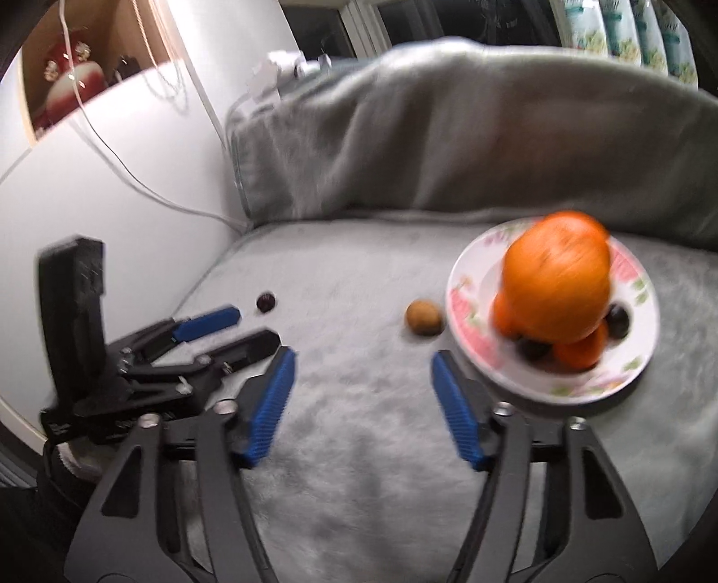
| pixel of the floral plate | (467, 287) |
